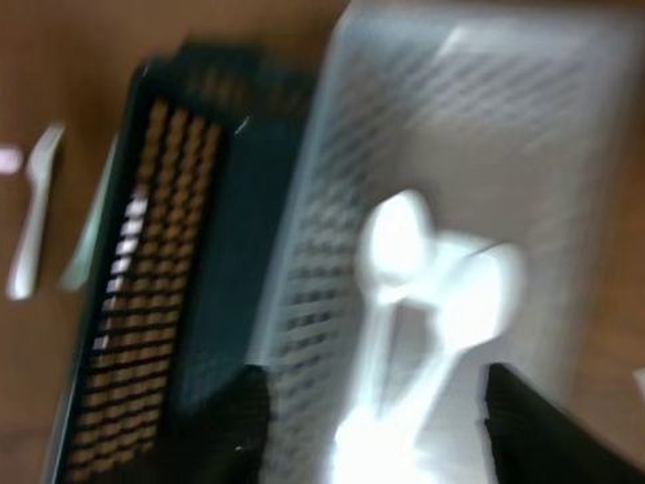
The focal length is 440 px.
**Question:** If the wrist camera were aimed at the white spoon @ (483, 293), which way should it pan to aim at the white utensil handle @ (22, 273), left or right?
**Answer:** Left

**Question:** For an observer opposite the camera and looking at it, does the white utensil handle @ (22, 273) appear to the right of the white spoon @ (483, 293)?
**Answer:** Yes

